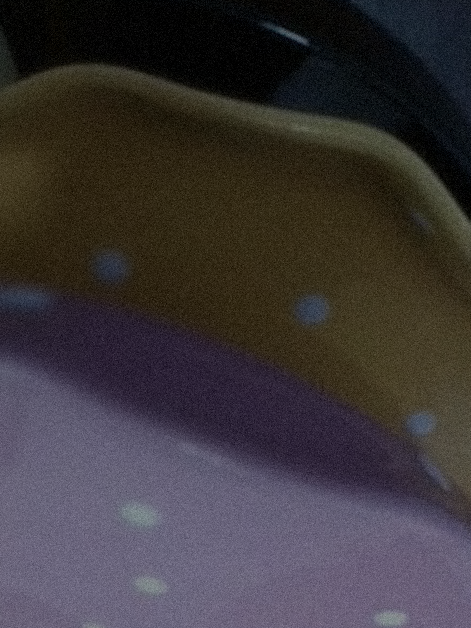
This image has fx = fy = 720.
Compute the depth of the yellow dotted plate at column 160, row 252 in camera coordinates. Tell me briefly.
It's about 14.0 centimetres away.
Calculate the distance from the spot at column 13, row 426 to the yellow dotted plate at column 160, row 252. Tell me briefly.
Estimated: 4.6 centimetres.
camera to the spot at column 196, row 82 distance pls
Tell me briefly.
About 12.6 centimetres.
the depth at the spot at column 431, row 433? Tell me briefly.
Roughly 16.4 centimetres from the viewpoint.
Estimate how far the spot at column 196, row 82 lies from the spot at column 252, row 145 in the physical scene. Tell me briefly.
That's roughly 1.8 centimetres.
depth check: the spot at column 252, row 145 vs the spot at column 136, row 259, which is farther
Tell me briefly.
The spot at column 136, row 259 sits farther back.
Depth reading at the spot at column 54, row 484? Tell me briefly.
The spot at column 54, row 484 sits about 12.2 centimetres away.
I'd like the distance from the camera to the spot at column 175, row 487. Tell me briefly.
It's 11.6 centimetres away.
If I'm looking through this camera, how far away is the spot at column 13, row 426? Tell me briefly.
It's about 11.2 centimetres away.
